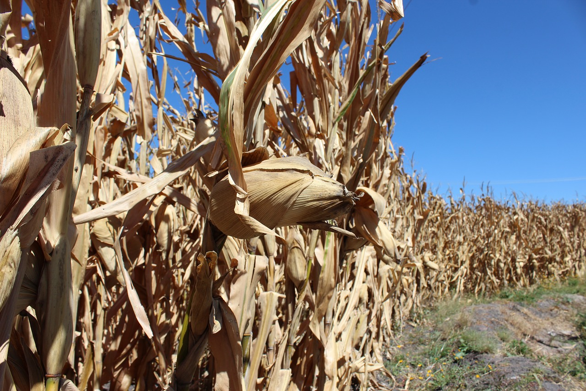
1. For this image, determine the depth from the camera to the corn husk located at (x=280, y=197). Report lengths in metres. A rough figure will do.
Approximately 0.56 m.
